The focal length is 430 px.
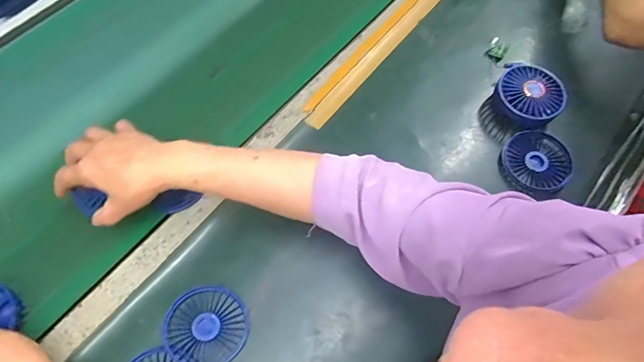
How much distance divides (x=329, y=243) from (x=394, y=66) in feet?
0.951

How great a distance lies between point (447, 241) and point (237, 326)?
0.864 ft

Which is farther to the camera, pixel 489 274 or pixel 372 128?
pixel 372 128

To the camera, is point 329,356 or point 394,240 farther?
point 329,356

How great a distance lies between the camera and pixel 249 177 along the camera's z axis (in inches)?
17.37

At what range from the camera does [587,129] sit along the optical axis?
0.667 meters

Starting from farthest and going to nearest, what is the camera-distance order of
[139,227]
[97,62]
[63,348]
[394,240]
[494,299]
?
[97,62] > [139,227] > [63,348] > [394,240] > [494,299]

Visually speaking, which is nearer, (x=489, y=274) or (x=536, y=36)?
(x=489, y=274)

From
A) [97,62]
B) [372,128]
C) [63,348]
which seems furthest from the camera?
[97,62]

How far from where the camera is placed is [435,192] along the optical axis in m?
0.384

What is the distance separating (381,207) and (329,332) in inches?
6.68

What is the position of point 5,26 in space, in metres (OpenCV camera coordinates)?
(-0.477, -0.232, 0.649)

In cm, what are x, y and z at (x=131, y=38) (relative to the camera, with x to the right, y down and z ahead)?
(-29.7, -22.1, 67.0)

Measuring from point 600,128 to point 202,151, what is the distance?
1.931 ft

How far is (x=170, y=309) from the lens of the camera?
1.570 ft

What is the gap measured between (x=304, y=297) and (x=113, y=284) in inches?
8.61

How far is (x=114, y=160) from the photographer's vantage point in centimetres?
42.1

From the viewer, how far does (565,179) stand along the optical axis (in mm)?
546

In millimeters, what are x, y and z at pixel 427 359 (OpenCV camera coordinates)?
(113, 191, 462)

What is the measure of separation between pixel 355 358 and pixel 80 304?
31.3 centimetres

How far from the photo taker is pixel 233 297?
19.13 inches

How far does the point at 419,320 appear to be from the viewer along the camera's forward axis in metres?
0.476

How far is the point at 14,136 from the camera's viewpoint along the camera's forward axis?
0.674 meters
